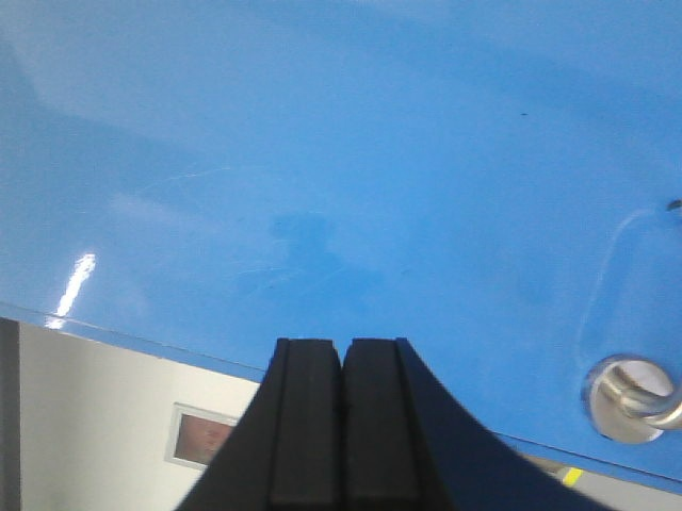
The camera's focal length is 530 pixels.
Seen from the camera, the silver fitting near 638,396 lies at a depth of 10.3 inches.
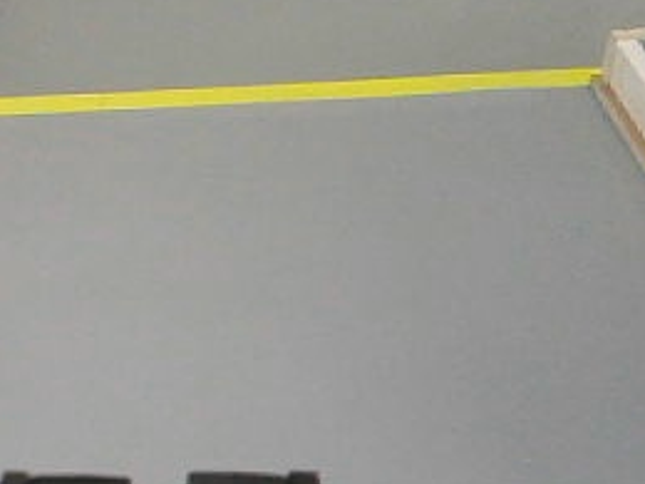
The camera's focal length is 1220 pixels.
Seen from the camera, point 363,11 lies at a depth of 85.3 inches.
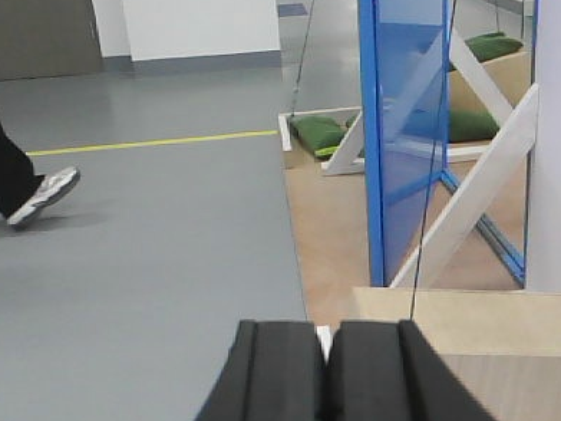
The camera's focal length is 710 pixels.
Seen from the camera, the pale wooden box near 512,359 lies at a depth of 46.4 inches.
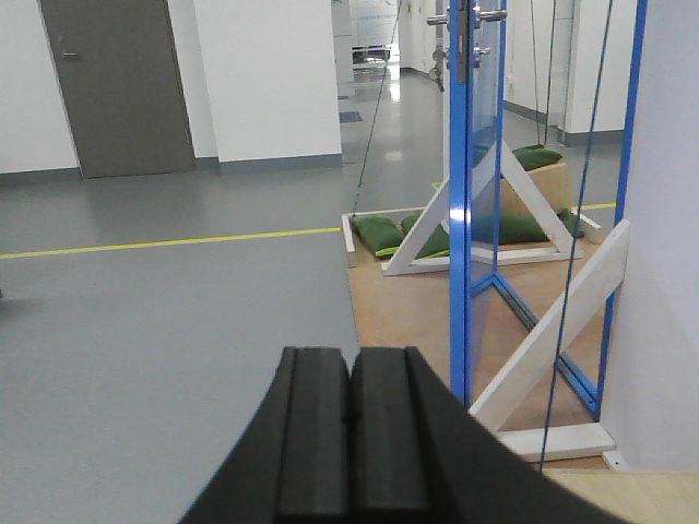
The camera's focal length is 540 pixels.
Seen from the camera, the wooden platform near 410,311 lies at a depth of 81.3 inches.
